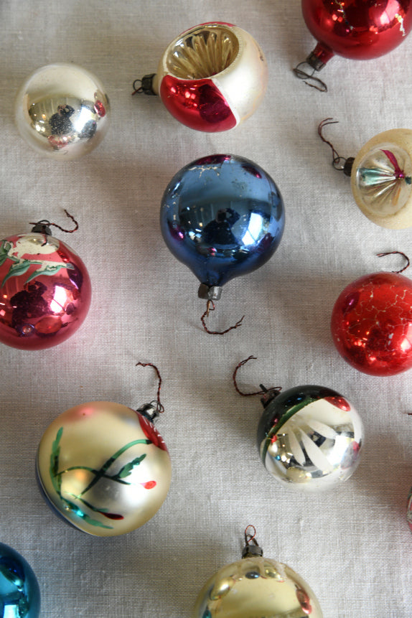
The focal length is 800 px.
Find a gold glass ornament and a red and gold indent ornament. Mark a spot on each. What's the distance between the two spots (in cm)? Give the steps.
Gold glass ornament: pixel (62, 111), depth ≈ 38.8 cm
Red and gold indent ornament: pixel (212, 77), depth ≈ 38.2 cm
Offset across the image ≈ 7.3 cm
Depth offset = 38.8 - 38.2 = 0.6 cm
Total distance = √(offset across the image² + depth offset²) = √(7.3² + 0.6²) = 7.3 cm
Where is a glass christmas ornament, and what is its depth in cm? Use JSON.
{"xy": [222, 219], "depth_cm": 36.4}
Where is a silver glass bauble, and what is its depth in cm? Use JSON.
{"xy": [309, 438], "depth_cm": 36.4}
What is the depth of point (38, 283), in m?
0.366
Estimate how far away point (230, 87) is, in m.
0.384
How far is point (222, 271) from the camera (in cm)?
38.0
